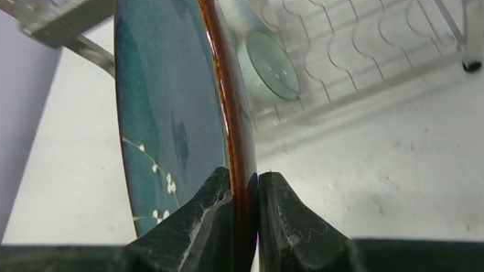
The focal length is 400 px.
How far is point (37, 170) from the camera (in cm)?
83.3
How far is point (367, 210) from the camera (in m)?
0.526
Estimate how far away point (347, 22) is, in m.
0.627
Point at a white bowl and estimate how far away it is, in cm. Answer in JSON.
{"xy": [272, 83], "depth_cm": 52.9}
